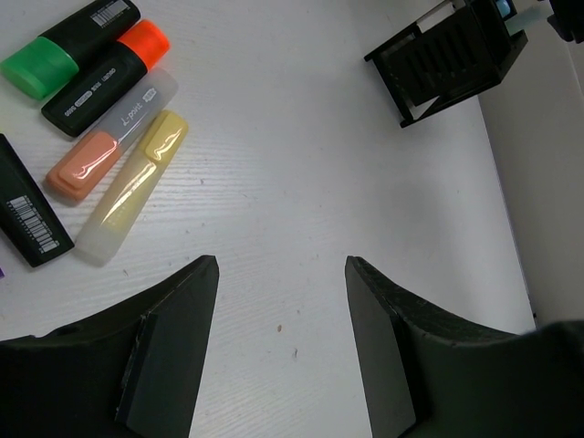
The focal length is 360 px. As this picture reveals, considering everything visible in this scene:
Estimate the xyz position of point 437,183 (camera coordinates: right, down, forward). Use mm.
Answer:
(209, -59, 521)

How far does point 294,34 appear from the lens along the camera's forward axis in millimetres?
383

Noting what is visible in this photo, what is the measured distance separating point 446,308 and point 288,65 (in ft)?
1.186

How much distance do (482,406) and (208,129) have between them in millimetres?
282

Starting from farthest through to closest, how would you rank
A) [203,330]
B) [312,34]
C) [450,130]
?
[450,130]
[312,34]
[203,330]

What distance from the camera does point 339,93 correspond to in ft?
1.358

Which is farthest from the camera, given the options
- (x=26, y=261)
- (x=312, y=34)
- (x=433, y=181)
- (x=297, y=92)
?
(x=433, y=181)

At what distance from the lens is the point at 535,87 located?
67.8cm

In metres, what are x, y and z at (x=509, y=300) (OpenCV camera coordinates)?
(0.369, 0.131, 0.607)

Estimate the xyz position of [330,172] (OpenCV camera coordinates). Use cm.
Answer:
(3.8, -5.4, 37.7)

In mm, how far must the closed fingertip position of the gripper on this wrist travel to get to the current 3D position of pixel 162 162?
144

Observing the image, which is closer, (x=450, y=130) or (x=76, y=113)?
(x=76, y=113)

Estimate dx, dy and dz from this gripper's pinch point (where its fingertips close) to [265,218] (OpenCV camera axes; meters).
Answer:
(-0.020, -0.021, 0.162)

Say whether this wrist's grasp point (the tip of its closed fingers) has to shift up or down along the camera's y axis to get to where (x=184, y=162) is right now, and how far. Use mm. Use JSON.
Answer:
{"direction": "up", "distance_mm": 63}

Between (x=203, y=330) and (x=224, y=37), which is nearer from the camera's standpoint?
(x=203, y=330)

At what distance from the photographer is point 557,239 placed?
26.74 inches

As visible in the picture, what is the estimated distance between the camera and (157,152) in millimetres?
246

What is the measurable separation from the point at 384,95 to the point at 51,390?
49.3 centimetres

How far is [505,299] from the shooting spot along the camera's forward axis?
0.597m

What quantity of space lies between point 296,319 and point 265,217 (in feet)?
0.306

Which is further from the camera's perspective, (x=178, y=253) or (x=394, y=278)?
(x=394, y=278)

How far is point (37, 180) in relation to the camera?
21.1 centimetres

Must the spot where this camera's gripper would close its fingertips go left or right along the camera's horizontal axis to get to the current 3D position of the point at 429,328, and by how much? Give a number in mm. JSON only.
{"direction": "right", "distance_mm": 33}

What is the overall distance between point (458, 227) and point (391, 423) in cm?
50.9

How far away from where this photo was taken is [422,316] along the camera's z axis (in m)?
0.082

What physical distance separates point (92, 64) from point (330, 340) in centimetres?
29.0

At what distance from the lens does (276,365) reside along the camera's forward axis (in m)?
0.290
